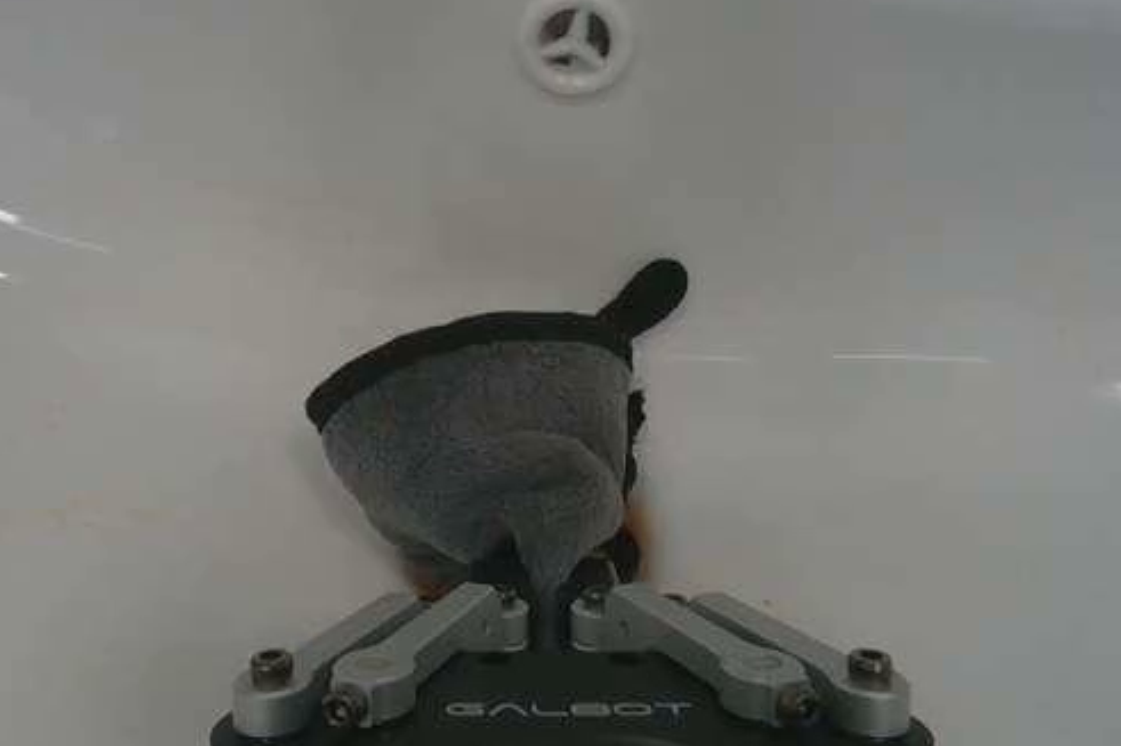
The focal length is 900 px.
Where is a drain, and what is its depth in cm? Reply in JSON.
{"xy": [574, 30], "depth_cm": 21.2}
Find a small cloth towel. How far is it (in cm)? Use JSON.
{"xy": [542, 471], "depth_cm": 17.8}
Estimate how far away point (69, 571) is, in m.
0.235
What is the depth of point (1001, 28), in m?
0.203
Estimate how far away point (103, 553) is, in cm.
23.8
